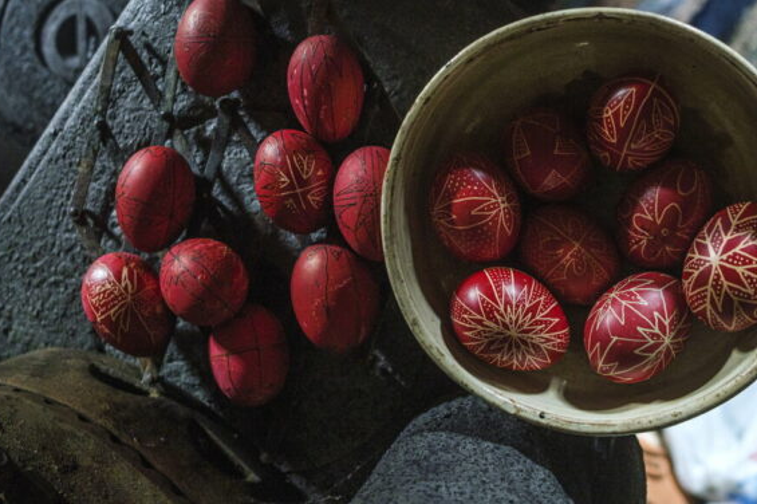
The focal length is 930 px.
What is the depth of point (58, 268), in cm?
59.3
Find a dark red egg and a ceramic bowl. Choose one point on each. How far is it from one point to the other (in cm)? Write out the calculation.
Dark red egg: pixel (734, 267), depth ≈ 41.8 cm
Ceramic bowl: pixel (708, 137), depth ≈ 46.1 cm
Offset in the image plane ≈ 6.0 cm
Depth offset = 46.1 - 41.8 = 4.3 cm
Total distance = sqrt(offset in the image plane^2 + depth offset^2) = sqrt(6.0^2 + 4.3^2) = 7.4 cm
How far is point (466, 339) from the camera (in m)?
0.453
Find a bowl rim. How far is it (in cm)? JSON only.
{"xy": [662, 413], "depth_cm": 41.4}
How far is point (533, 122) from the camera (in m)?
0.460
